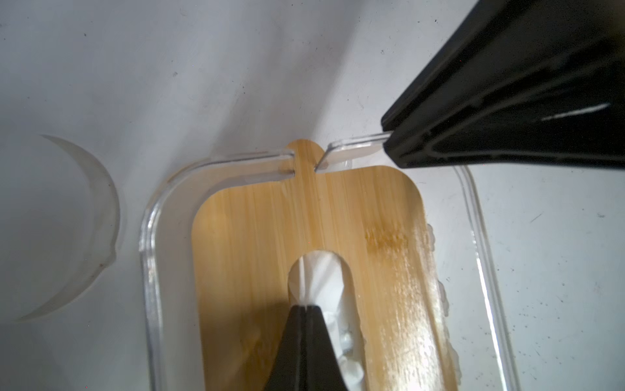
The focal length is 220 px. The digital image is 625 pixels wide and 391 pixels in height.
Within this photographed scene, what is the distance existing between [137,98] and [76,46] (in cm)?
6.8

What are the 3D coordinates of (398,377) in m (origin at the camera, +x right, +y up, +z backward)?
(0.039, -0.076, -0.095)

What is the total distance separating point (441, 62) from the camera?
0.206 feet

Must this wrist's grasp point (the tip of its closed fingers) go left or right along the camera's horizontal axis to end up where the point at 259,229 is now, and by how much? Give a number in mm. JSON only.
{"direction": "left", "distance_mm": 23}

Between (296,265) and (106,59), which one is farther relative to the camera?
(106,59)

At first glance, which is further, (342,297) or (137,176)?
(137,176)

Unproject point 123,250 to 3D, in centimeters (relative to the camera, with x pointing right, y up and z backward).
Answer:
(-14.2, -4.2, -16.8)

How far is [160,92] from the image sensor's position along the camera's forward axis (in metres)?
0.19

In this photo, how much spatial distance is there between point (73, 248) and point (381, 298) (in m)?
0.17

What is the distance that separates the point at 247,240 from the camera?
101 mm

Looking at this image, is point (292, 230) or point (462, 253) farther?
point (462, 253)

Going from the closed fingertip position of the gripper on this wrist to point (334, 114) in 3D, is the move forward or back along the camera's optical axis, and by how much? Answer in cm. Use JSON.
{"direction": "forward", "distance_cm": 10.3}

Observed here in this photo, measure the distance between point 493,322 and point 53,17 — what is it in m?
0.45

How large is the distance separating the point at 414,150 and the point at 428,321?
7.7 cm

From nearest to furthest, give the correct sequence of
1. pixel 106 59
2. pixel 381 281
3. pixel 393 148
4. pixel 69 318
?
pixel 393 148, pixel 381 281, pixel 69 318, pixel 106 59

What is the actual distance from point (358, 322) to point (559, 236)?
23.9cm

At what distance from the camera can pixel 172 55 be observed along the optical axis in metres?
0.19

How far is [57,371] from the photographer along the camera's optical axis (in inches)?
6.13

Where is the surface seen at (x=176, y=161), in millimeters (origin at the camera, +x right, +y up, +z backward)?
(-109, 23, -181)

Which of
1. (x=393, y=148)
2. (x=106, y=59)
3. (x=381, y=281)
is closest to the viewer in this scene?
(x=393, y=148)

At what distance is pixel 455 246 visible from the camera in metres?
0.19

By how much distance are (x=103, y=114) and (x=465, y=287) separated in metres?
0.34

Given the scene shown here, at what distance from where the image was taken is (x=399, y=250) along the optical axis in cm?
10.4

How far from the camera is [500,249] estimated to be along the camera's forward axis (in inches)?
7.80

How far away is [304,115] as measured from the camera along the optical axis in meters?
0.20

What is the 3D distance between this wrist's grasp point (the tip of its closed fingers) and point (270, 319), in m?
0.02

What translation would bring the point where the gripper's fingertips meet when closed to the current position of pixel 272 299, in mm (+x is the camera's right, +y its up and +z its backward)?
(-16, 6, -1)
